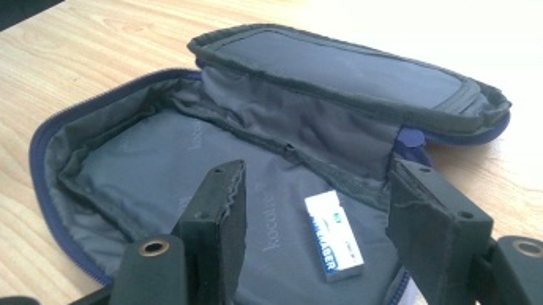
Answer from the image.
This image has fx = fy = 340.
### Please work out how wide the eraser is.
1.7cm

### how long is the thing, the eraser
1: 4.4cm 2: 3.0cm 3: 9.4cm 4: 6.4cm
1

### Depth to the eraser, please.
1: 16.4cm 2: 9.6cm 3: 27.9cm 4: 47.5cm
1

